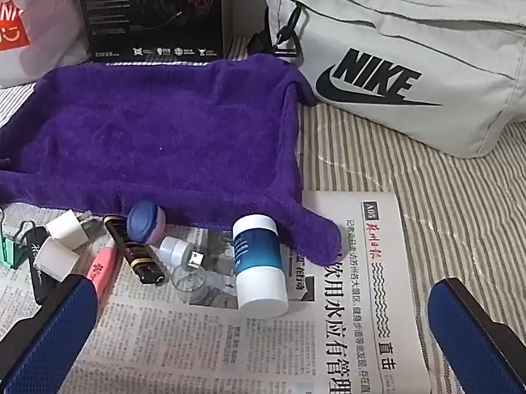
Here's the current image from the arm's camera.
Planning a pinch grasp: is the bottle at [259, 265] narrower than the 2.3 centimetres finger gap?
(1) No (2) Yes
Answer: (1) No
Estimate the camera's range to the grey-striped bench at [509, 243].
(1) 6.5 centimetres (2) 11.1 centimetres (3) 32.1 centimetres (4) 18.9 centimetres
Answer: (3) 32.1 centimetres
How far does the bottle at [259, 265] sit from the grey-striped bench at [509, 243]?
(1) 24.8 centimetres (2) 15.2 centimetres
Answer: (1) 24.8 centimetres
